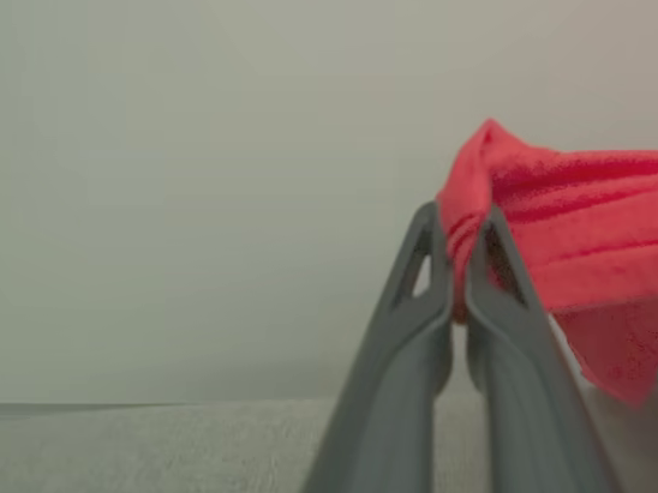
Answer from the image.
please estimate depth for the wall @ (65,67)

48.8 centimeters

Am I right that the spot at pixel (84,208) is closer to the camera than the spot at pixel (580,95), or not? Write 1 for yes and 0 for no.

0

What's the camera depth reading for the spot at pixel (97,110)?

50.3 centimeters

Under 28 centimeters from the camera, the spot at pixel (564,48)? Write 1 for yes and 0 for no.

0

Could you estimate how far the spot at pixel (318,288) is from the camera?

56.1 centimeters

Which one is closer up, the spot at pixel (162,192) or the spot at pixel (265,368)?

the spot at pixel (162,192)

